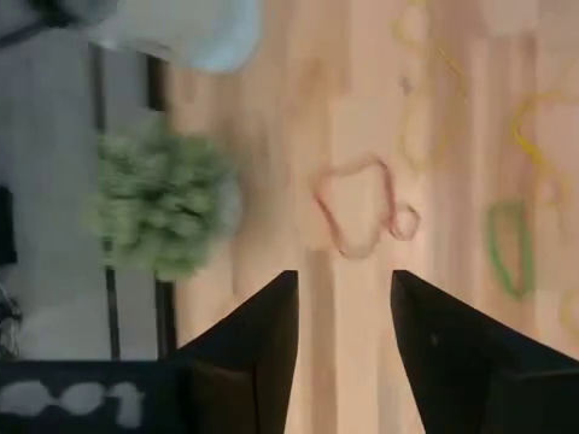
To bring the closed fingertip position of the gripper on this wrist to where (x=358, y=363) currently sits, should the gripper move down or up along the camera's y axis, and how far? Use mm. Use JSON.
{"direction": "down", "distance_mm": 123}

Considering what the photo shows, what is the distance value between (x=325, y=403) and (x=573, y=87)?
0.359 m

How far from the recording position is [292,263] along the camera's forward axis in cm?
41.0

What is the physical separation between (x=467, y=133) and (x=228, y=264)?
0.287 m

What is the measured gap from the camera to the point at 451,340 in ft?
0.225

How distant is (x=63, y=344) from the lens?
2.202 meters

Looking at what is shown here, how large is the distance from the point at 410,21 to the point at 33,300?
2.641 m

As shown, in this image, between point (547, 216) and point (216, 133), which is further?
point (216, 133)

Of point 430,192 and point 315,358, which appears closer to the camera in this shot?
point 430,192

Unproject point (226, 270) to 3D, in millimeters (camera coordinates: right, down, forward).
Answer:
(-73, 62, 458)

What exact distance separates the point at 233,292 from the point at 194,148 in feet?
0.596

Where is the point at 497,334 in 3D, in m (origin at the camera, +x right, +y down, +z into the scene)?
(0.037, 0.021, 0.066)

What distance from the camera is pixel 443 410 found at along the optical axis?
74 millimetres

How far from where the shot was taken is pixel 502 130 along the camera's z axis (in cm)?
29.8

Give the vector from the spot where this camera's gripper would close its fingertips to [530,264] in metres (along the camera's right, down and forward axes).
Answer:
(0.172, 0.017, 0.185)

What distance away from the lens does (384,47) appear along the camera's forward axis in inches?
13.54

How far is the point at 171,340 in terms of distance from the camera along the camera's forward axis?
507 mm

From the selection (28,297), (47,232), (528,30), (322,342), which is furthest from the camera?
(28,297)

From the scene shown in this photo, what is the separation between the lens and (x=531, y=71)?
28.5 cm

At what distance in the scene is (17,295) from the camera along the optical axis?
95.32 inches

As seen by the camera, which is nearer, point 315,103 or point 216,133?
point 315,103

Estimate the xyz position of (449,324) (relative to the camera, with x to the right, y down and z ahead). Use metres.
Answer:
(0.030, 0.020, 0.071)

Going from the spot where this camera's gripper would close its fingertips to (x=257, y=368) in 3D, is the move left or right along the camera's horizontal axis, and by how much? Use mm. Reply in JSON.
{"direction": "left", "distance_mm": 21}

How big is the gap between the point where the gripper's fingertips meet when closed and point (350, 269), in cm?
27.2

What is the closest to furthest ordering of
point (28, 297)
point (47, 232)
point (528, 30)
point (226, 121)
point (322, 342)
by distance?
point (528, 30)
point (322, 342)
point (226, 121)
point (47, 232)
point (28, 297)

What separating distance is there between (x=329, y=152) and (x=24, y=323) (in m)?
2.684

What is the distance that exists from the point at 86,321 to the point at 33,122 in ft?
3.694
